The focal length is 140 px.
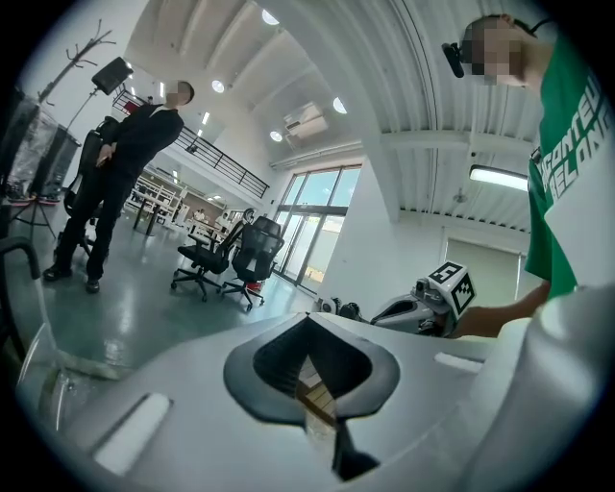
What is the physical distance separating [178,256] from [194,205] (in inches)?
186.65

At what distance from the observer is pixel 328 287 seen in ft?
10.887

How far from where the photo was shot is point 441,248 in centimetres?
215.6

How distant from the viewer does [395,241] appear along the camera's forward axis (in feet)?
9.010

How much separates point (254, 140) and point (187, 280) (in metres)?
6.314

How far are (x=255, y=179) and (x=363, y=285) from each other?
586.7 cm

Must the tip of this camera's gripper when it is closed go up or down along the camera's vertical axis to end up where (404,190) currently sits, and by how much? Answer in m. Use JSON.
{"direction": "up", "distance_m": 0.957}

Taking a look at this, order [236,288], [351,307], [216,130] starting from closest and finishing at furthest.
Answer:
[236,288] → [351,307] → [216,130]

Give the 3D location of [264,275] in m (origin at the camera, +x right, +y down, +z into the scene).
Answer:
(-0.530, 0.422, 1.767)

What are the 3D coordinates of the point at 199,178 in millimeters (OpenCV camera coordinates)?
(-4062, -2419, 4493)

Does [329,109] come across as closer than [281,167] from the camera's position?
Yes

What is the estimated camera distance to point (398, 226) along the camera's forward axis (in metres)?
2.800

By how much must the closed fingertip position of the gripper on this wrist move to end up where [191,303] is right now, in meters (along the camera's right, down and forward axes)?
(-1.142, 0.552, 1.036)

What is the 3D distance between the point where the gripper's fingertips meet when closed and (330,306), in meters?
2.629

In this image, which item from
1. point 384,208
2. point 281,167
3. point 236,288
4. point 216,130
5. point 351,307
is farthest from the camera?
point 281,167

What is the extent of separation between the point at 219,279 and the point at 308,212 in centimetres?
360.0

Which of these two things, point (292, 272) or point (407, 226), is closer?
point (407, 226)

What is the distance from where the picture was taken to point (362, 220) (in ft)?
11.027

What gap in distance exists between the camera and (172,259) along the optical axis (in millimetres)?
1806

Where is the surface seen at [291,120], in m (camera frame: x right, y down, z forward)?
(-0.503, -4.070, 4.000)

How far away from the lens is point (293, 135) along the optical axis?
469.4 centimetres

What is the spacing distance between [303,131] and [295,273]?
490.1cm

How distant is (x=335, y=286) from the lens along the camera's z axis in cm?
321.7

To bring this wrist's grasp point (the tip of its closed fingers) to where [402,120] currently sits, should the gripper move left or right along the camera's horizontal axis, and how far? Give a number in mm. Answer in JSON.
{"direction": "right", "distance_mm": 1035}

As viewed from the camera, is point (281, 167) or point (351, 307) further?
point (281, 167)

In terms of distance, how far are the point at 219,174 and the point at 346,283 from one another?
5.583 m

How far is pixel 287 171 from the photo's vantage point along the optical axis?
6260mm
